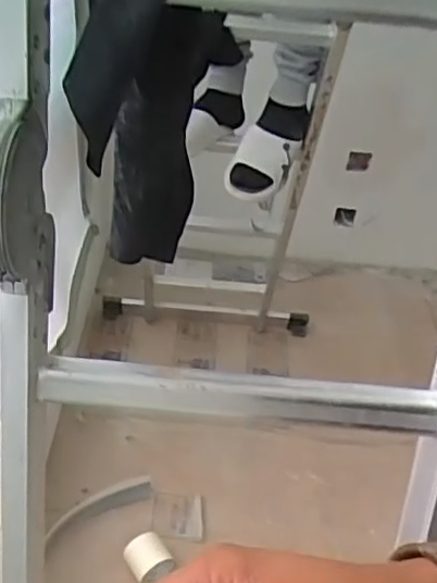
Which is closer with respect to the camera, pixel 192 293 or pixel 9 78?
pixel 9 78

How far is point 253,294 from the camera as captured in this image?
189.7 cm

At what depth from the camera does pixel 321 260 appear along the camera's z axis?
7.382ft

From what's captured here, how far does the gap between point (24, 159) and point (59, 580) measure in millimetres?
1067

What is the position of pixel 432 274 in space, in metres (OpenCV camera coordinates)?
(0.650, -0.050, 2.125)

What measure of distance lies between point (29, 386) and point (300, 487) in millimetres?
1168

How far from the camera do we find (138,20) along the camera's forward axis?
1.396 feet

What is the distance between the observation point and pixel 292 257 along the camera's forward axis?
218.5 centimetres

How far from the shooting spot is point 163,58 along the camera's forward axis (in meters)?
0.463

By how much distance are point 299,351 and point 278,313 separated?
0.154m

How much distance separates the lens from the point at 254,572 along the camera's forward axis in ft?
0.895

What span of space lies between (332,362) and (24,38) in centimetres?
172.0

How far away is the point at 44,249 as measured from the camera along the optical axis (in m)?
0.481

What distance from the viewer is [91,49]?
425 millimetres

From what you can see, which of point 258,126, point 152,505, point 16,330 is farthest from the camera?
point 152,505

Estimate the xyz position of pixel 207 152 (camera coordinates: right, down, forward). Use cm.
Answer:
(-2.3, -26.7, 135.1)

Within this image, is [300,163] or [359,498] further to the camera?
[359,498]

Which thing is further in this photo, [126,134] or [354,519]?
[354,519]

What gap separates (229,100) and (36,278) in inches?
37.98

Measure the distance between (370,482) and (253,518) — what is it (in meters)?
0.279

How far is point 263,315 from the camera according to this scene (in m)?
1.888

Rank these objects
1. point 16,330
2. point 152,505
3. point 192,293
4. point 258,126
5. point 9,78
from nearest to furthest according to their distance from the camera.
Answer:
1. point 9,78
2. point 16,330
3. point 258,126
4. point 152,505
5. point 192,293

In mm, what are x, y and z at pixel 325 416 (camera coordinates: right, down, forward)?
(79, 92, 507)
